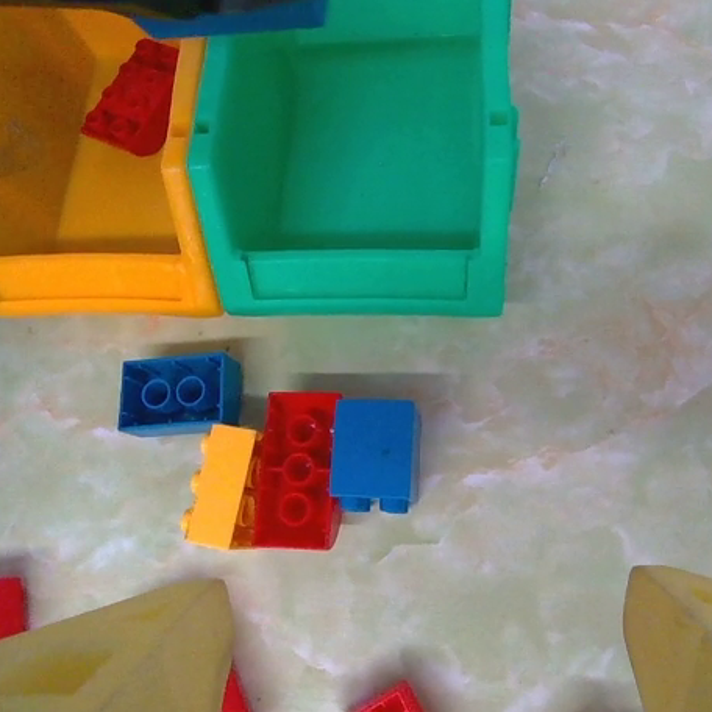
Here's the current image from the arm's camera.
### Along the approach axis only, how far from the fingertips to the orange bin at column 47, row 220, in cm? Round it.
The orange bin at column 47, row 220 is 24 centimeters ahead.

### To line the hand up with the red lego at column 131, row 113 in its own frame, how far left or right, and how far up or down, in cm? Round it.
The sideways and vertical offset from the gripper's axis to the red lego at column 131, row 113 is 15 centimeters left and 6 centimeters up.

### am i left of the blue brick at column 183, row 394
no

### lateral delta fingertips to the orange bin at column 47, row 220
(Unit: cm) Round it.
Best guess: 19 centimeters left.

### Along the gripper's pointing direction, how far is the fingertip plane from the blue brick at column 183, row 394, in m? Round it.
About 0.17 meters along the axis.

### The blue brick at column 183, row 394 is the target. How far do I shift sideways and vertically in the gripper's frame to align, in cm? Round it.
It's 10 centimeters left and 5 centimeters down in the gripper's frame.

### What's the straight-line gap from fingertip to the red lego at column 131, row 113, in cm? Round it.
About 31 centimeters.

